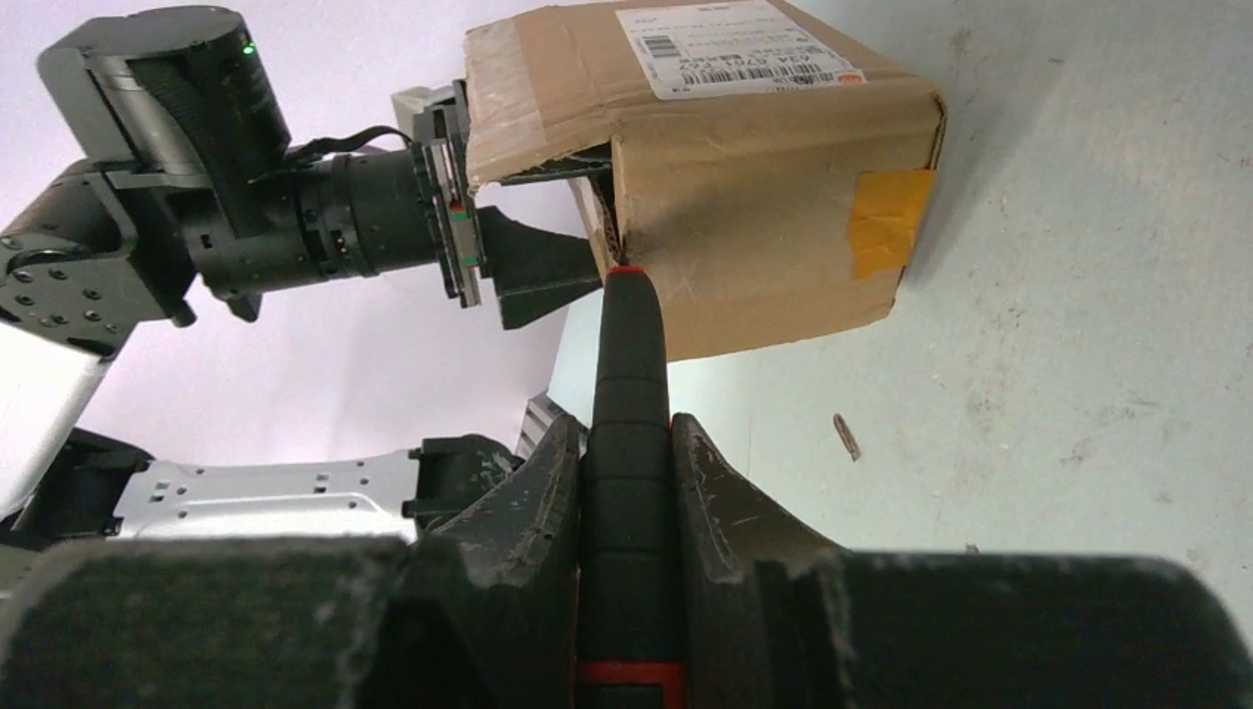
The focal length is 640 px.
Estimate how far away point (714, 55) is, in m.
0.240
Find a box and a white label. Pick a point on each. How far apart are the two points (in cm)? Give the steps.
Box: at (767, 129), depth ≈ 20.5 cm
White label: at (720, 48), depth ≈ 24.6 cm
Difference in the image plane ≈ 4.7 cm
Depth difference = 24.6 − 20.5 = 4.1 cm
Total distance = √(difference in the image plane² + depth difference²) = √(4.7² + 4.1²) = 6.2 cm
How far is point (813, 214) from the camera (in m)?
0.223
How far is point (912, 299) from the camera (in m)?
0.281
